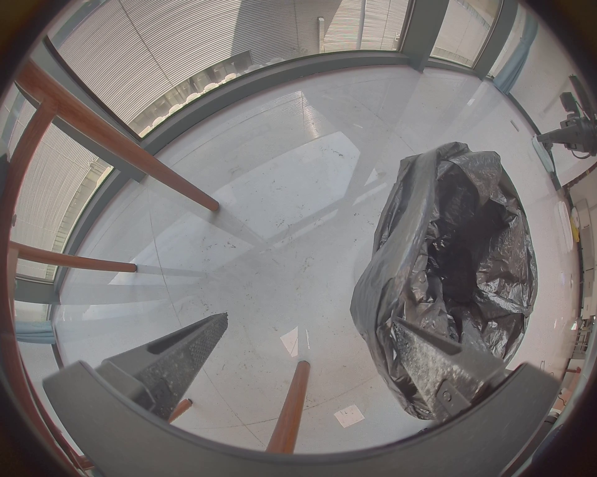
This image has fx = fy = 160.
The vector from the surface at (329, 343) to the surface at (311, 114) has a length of 65.4 cm.
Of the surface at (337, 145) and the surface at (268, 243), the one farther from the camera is the surface at (337, 145).
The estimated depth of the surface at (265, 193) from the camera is 39.1 cm.
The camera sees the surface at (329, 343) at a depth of 29.9 cm.
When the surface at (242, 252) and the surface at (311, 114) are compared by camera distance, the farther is the surface at (311, 114).
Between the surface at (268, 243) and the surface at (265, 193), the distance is 12.6 cm.
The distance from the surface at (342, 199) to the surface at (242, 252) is 26.5 cm.
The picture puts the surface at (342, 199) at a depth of 37.7 cm.
